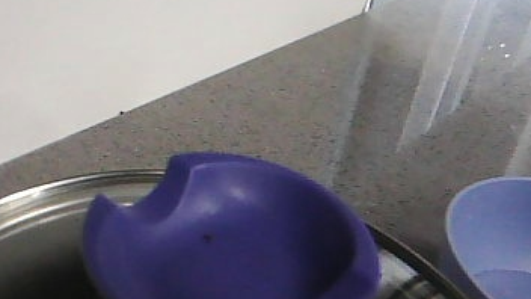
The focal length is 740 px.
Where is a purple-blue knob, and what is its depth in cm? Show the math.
Position in the image: (230, 263)
Endpoints: (85, 226), (374, 288)
Size in the image = √((374 − 85)² + (288 − 226)²) = 296 px
Real size ≈ 5.9 cm
Depth = focal length × real size ÷ size in the image = 740 × 5.9 ÷ 296 = 14.8 cm
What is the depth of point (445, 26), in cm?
79.6
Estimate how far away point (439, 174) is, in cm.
55.5
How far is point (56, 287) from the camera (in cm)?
19.5
